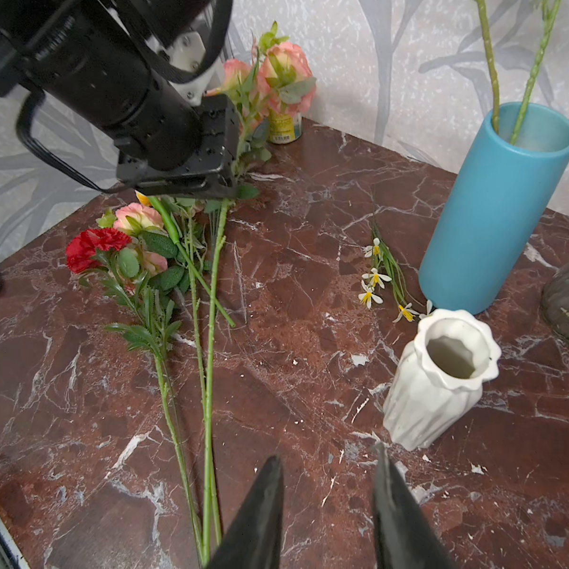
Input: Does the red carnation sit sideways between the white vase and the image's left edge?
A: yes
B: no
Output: A
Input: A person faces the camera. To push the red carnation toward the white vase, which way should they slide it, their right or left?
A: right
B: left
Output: B
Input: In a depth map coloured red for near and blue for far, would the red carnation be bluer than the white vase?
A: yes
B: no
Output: A
